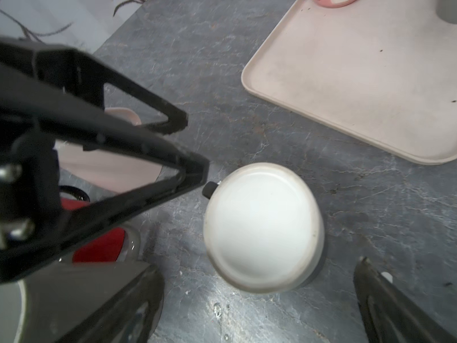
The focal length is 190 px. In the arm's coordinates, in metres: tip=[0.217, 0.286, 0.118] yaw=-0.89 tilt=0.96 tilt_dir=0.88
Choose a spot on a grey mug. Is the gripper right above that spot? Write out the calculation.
Grey mug: at (454, 12)
Where the gripper would land: (258, 275)
Gap right in the picture ≈ 0.223 m
Gap up in the picture ≈ 0.256 m
Picture right, in the arm's axes = (cos(yaw), sin(yaw)) = (cos(-0.89), sin(-0.89)) = (0.629, -0.777)
Picture up, in the arm's axes = (-sin(yaw), cos(yaw)) = (0.777, 0.629)
Move = gap right × picture right + gap up × picture up = 0.223 × (0.629, -0.777) + 0.256 × (0.777, 0.629) = (0.339, -0.012) m
Goal = tip + move = (0.217, 0.286) + (0.339, -0.012) = (0.556, 0.274) m
Length of the move = √(0.339² + (-0.012)²) = 0.339 m
Lined up (within 0.02 m)? 0.339 ≥ 0.02, so no
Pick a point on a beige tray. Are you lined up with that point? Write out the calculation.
Beige tray: at (386, 73)
Where the gripper would land: (258, 275)
Gap right in the picture ≈ 0.139 m
Gap up in the picture ≈ 0.203 m
Picture right, in the arm's axes = (cos(yaw), sin(yaw)) = (cos(-0.89), sin(-0.89)) = (0.629, -0.777)
Picture up, in the arm's axes = (-sin(yaw), cos(yaw)) = (0.777, 0.629)
Move = gap right × picture right + gap up × picture up = 0.139 × (0.629, -0.777) + 0.203 × (0.777, 0.629) = (0.245, 0.020) m
Goal = tip + move = (0.217, 0.286) + (0.245, 0.020) = (0.462, 0.306) m
Length of the move = √(0.245² + 0.020²) = 0.246 m
Lined up (within 0.02 m)? 0.246 ≥ 0.02, so no
